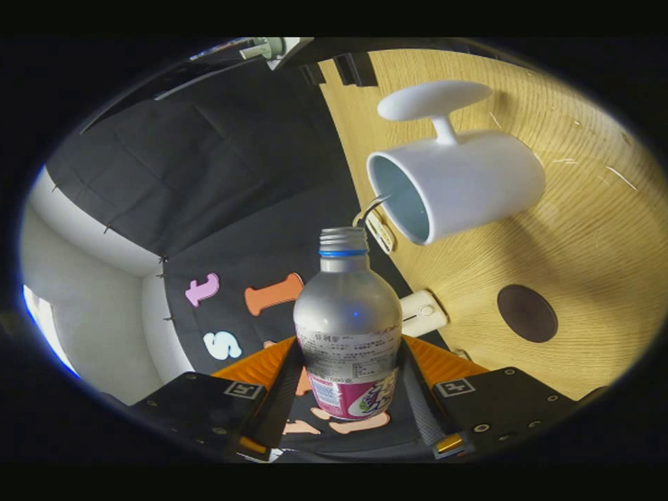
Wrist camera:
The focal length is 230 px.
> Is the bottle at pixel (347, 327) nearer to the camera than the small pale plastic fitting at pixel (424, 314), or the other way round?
the bottle
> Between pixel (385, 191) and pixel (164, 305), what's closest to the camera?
pixel (385, 191)
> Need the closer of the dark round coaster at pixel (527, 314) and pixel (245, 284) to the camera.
the dark round coaster at pixel (527, 314)
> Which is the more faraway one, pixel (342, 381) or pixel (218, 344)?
pixel (218, 344)
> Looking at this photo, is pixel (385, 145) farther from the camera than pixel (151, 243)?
no
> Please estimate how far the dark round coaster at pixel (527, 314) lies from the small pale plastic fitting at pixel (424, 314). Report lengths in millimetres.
about 303 mm
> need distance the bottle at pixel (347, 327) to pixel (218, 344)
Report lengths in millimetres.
about 1075 mm
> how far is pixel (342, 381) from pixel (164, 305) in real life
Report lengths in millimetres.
about 1851 mm
